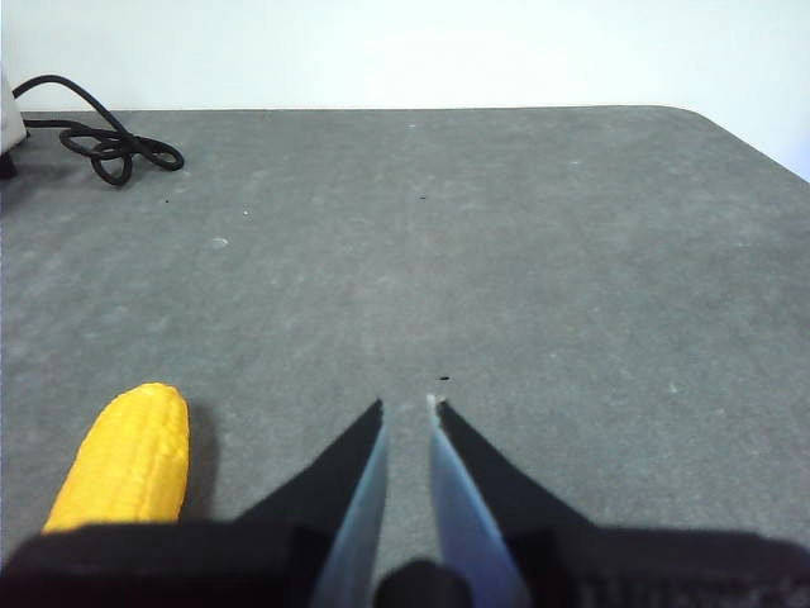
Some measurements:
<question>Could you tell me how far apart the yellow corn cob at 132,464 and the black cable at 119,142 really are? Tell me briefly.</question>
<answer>Best guess: 41.5 centimetres.</answer>
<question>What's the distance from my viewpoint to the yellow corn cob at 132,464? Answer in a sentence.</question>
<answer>It's about 21.2 centimetres away.</answer>
